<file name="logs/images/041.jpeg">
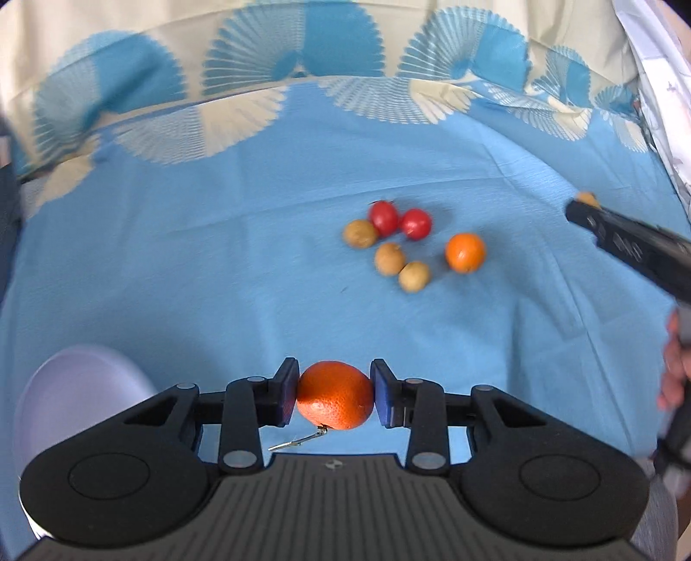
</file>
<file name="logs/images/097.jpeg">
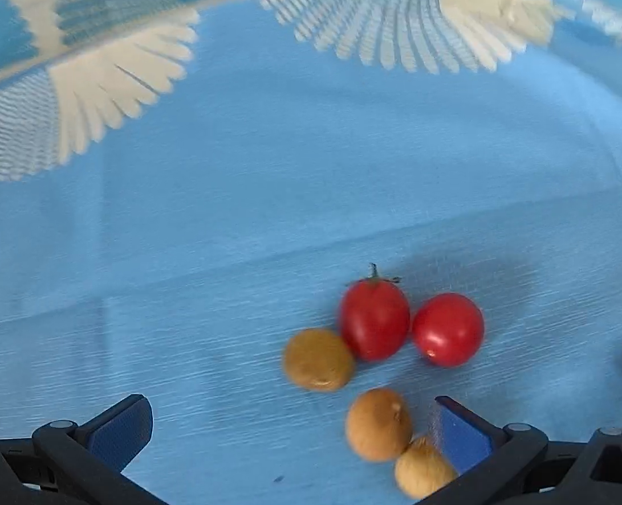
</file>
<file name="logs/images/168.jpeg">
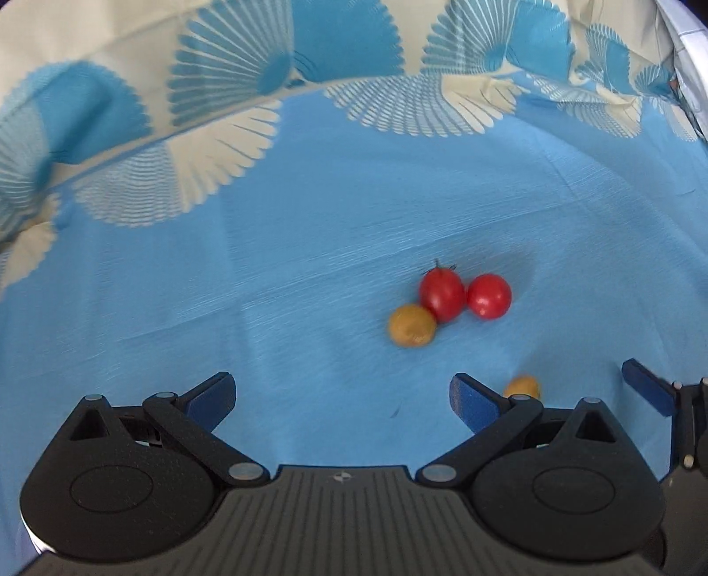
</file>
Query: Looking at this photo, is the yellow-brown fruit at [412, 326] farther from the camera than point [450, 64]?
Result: no
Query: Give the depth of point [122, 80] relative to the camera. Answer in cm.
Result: 22.5 cm
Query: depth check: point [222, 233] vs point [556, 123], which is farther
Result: point [556, 123]
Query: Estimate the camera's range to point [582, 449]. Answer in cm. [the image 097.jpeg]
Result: 7.8 cm
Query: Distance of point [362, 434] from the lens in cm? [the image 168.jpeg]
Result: 18.0 cm
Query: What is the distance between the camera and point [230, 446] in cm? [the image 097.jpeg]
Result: 16.5 cm
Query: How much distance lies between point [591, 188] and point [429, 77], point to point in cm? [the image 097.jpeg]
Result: 12.4 cm
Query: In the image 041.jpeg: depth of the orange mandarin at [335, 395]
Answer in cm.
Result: 12.1 cm
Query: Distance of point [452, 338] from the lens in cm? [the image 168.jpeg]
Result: 20.3 cm
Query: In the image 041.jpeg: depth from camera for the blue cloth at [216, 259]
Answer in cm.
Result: 28.8 cm
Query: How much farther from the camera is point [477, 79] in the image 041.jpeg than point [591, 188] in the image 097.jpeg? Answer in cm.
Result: 21.9 cm
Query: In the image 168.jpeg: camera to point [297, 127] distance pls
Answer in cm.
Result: 29.0 cm
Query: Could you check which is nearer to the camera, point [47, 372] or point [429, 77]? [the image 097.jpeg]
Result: point [47, 372]
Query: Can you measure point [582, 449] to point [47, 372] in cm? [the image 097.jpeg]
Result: 23.0 cm
